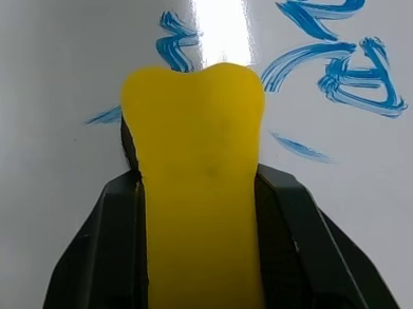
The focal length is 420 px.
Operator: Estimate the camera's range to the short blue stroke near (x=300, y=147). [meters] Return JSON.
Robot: {"value_m": 0.118}
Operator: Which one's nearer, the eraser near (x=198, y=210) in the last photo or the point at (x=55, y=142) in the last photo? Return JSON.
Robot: {"value": "eraser near (x=198, y=210) in the last photo"}
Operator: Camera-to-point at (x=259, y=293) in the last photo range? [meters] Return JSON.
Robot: {"value_m": 0.084}
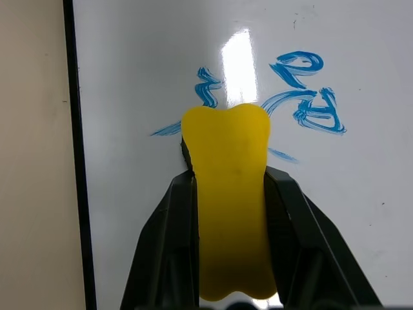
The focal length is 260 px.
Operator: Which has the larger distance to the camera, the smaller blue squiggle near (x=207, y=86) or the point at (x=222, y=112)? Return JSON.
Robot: {"value": "smaller blue squiggle near (x=207, y=86)"}
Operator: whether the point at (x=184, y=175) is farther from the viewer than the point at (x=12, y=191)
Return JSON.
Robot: {"value": false}
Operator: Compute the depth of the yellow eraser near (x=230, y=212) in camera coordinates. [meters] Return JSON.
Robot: {"value_m": 0.084}
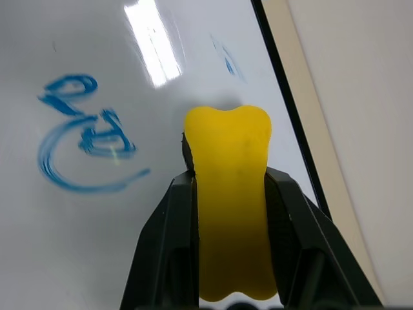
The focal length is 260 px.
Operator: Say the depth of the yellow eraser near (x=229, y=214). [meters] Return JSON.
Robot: {"value_m": 0.082}
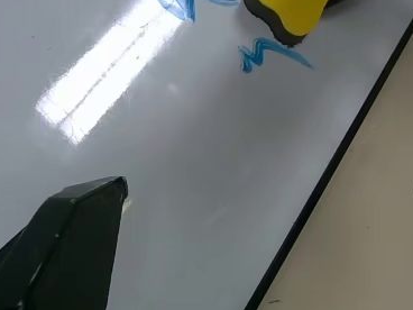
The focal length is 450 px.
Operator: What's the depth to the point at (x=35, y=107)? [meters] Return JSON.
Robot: {"value_m": 0.163}
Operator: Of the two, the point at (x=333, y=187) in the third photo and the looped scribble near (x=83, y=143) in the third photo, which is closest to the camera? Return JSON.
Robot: {"value": "looped scribble near (x=83, y=143) in the third photo"}
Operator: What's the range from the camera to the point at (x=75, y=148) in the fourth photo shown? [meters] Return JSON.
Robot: {"value_m": 0.165}
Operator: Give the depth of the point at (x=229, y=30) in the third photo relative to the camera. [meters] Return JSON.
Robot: {"value_m": 0.113}
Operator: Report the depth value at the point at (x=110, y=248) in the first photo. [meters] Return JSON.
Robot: {"value_m": 0.068}
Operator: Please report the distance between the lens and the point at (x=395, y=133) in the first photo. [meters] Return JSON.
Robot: {"value_m": 0.119}
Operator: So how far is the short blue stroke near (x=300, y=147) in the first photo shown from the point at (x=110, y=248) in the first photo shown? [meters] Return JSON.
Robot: {"value_m": 0.067}
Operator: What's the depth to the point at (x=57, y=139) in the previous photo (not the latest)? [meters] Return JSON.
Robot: {"value_m": 0.105}
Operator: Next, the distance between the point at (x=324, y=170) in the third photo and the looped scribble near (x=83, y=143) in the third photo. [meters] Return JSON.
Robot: {"value_m": 0.113}
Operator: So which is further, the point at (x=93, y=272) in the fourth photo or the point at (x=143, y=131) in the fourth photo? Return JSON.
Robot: {"value": "point at (x=143, y=131) in the fourth photo"}
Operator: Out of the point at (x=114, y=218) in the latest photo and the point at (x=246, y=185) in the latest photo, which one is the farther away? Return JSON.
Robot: {"value": "point at (x=246, y=185) in the latest photo"}
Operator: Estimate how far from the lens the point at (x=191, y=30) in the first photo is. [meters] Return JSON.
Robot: {"value_m": 0.116}
